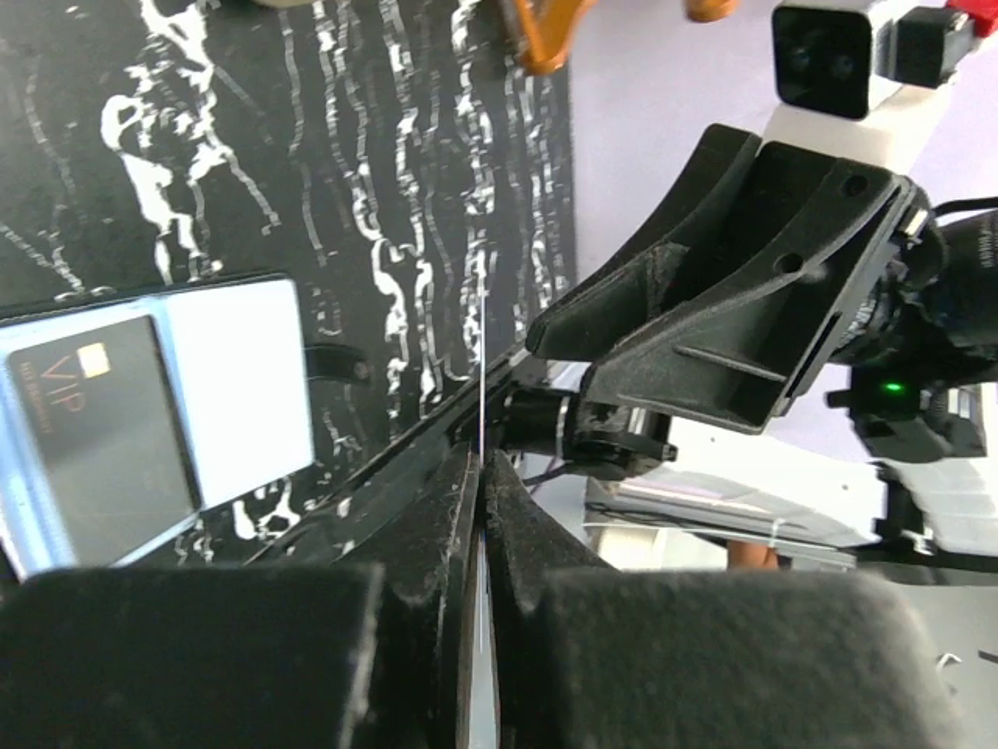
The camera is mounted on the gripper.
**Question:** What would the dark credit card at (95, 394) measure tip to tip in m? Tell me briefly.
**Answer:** Probably 0.084 m.

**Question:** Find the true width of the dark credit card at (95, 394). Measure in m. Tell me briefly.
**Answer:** Roughly 0.049 m.

